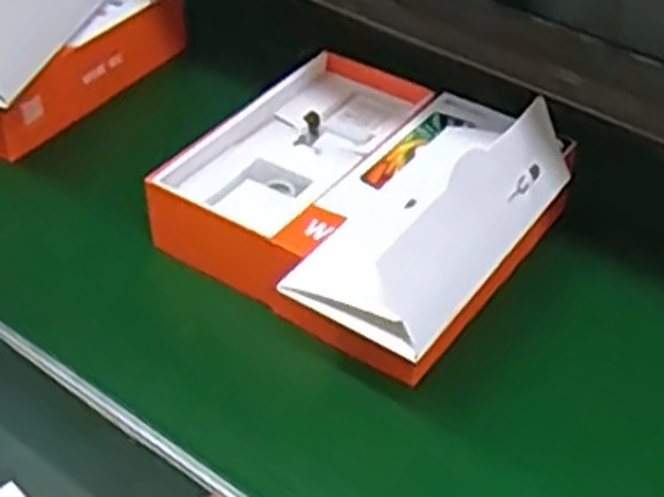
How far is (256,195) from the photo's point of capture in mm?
631

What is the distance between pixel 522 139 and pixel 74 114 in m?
0.34

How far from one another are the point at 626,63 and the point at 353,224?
13.17 inches

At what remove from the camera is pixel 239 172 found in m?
0.63

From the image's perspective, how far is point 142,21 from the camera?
738 mm

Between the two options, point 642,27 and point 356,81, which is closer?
point 356,81

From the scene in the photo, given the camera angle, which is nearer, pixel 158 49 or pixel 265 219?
pixel 265 219

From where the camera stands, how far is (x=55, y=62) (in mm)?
682

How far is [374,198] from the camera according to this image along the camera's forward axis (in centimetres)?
57.2

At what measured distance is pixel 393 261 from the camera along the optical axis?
46.8 cm

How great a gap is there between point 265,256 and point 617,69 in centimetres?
36.0

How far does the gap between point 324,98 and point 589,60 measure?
0.23m

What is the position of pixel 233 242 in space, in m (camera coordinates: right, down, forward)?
(-0.056, -0.004, 0.583)

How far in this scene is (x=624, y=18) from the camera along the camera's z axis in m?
1.39

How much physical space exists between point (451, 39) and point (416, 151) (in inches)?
9.42

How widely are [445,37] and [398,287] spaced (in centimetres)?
39.5

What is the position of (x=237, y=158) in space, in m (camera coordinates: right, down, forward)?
(-0.059, -0.057, 0.633)

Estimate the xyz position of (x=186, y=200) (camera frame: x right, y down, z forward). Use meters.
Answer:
(-0.086, -0.029, 0.596)

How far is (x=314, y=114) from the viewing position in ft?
2.21

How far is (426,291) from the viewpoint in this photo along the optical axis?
48.1 cm

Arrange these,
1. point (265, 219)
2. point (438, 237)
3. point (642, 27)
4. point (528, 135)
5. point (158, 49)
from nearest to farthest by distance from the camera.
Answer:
point (438, 237)
point (528, 135)
point (265, 219)
point (158, 49)
point (642, 27)

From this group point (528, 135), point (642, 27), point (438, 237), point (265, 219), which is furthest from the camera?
point (642, 27)

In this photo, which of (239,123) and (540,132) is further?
(239,123)
